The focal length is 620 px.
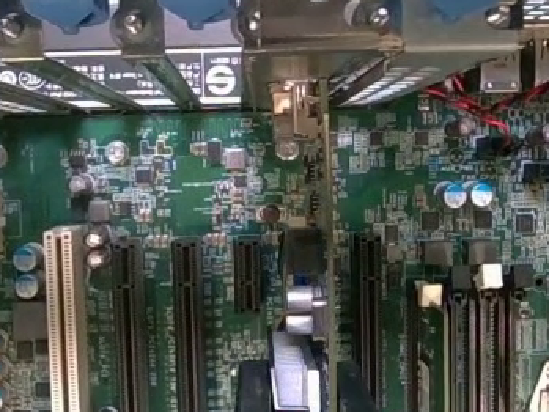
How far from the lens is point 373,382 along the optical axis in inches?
8.51

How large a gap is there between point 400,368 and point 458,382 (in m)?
0.021

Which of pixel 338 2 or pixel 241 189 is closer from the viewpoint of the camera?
pixel 338 2

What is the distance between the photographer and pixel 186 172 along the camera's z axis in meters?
0.212

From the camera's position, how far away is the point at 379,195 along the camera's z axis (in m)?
0.216

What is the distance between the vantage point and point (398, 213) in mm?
217

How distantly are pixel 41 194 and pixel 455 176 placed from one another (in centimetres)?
14.3

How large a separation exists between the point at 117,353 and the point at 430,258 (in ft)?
0.367

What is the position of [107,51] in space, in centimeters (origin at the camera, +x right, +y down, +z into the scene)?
(-2.8, -2.6, 10.4)

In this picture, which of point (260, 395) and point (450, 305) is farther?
point (450, 305)

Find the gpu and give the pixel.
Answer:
(302, 324)

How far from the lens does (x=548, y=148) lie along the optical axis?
216 millimetres

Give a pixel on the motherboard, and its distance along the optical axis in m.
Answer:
(192,197), 0.212 m

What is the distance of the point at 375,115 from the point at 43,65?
0.425 feet

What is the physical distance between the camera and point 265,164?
213 millimetres

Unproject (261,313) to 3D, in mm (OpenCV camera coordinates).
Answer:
(-4, 37, 217)

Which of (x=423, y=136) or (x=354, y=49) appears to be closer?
(x=354, y=49)

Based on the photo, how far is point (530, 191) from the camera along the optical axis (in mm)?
219

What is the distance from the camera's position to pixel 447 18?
9.8 centimetres
